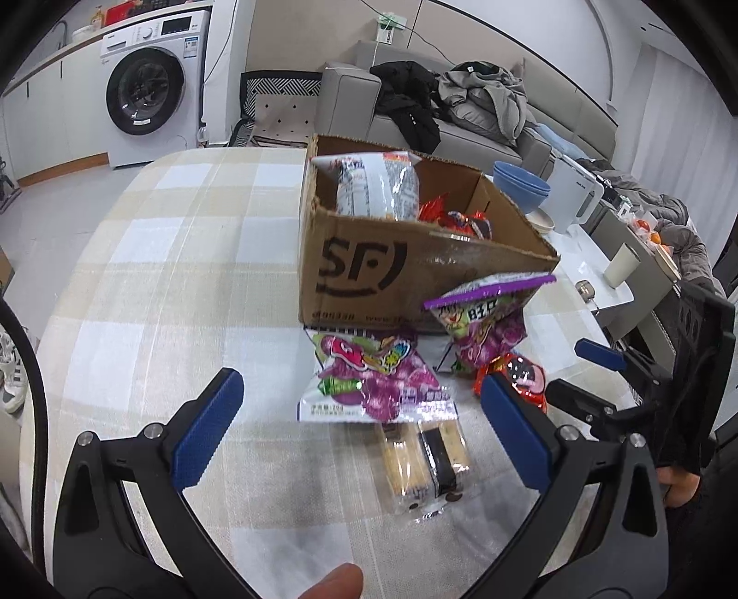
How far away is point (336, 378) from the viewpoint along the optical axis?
0.599 feet

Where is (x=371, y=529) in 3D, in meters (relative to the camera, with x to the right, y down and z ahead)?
(0.006, 0.163, 0.142)

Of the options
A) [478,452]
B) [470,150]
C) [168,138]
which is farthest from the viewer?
[470,150]

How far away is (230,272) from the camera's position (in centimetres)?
28.1

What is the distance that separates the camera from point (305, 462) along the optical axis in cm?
16.9

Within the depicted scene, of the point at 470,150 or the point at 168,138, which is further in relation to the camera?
the point at 470,150

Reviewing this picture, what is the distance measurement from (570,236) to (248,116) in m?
2.343

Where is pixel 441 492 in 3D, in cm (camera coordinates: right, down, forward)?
(6.0, 15.2, 16.7)

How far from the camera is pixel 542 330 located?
31.5 cm

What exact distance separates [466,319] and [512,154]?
2.114 metres

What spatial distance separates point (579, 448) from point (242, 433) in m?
0.203

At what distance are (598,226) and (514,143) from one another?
110.7cm

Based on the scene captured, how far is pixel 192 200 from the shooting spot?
1.171 feet

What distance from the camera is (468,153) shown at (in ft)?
5.193

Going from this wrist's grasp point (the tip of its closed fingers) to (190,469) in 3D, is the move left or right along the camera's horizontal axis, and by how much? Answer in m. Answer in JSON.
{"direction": "left", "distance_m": 0.051}

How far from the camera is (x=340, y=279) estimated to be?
0.208m

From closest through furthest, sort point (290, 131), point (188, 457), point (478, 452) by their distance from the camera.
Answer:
1. point (188, 457)
2. point (478, 452)
3. point (290, 131)

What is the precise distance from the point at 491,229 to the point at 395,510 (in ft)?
1.033

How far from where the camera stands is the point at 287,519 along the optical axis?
137 mm

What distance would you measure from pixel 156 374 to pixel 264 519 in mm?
145

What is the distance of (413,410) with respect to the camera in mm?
179

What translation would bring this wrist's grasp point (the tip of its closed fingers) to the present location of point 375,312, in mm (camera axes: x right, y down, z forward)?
(12, -16, 111)

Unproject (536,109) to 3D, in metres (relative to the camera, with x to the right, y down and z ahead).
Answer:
(1.840, -1.920, 2.114)

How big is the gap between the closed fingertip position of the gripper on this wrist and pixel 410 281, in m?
0.101

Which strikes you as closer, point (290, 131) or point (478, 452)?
point (478, 452)

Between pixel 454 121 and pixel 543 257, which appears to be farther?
pixel 454 121

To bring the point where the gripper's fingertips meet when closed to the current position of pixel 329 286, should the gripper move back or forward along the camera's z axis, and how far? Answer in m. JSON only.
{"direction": "forward", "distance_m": 0.081}
